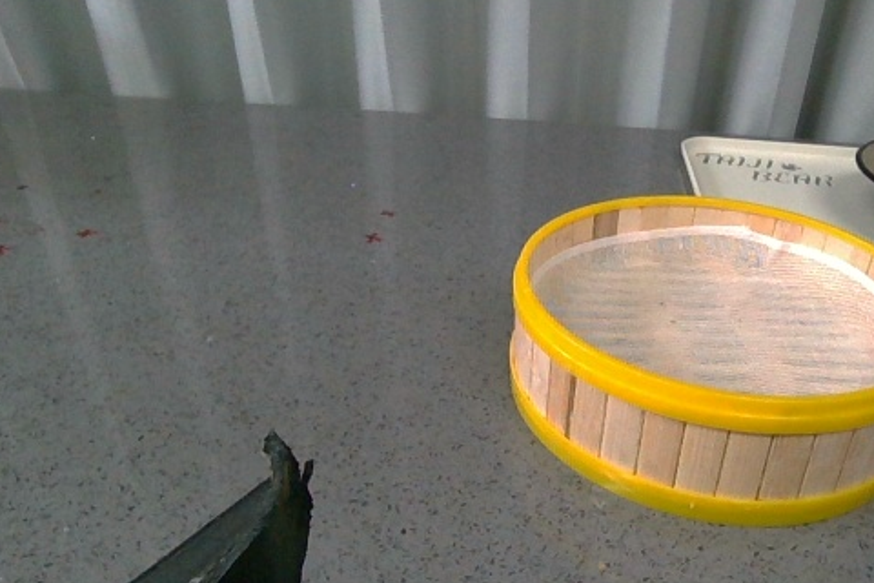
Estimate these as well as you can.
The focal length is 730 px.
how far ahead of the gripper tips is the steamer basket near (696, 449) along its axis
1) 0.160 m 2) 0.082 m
1)
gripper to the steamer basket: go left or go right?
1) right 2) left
1)
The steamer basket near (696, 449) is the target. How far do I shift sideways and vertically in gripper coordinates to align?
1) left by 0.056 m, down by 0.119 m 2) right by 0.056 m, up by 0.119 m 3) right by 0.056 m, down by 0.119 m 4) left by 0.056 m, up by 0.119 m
3)
